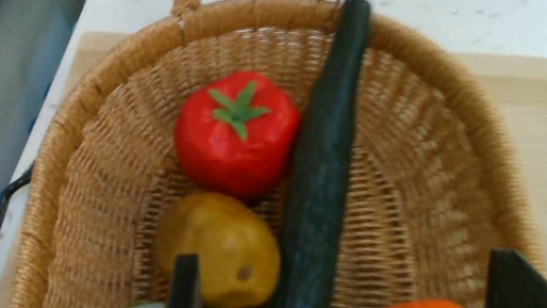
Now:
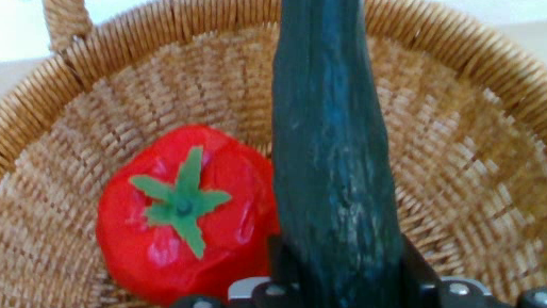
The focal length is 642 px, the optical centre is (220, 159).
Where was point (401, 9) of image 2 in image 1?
[393, 31]
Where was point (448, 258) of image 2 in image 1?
[393, 199]
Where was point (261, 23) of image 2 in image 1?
[304, 28]
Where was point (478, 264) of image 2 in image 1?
[412, 205]
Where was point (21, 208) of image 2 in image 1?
[122, 110]
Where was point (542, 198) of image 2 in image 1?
[459, 161]
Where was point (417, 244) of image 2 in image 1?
[375, 188]
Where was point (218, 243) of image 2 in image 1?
[257, 137]
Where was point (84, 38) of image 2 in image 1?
[194, 10]
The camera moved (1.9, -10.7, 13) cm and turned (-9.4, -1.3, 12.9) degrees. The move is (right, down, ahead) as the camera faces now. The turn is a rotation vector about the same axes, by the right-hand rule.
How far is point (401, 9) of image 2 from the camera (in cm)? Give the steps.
Match in image 1: (393, 31)
Lens distortion: small
Corrected for the turn = (393, 31) rotated by (9.4, 1.3, -12.9) degrees = (371, -124)
Shift in y = -124 - 9 = -133 px
Pixels from centre = -124 - 159 = -283 px
Depth = (focal length * move down - pixels from centre * move ahead) / shift = (642 * (-10.7) - (-283) * 13) / (-133) = (-6869.4 - (-3679)) / (-133) = -3190.4 / (-133) = 24.0 cm
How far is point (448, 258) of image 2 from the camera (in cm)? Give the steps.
Match in image 1: (393, 199)
Lens distortion: small
Corrected for the turn = (393, 199) rotated by (9.4, 1.3, -12.9) degrees = (403, 52)
Shift in y = 52 - 258 = -206 px
Pixels from centre = 52 - 159 = -107 px
Depth = (focal length * move down - pixels from centre * move ahead) / shift = (642 * (-10.7) - (-107) * 13) / (-206) = (-6869.4 - (-1391)) / (-206) = -5478.4 / (-206) = 26.6 cm
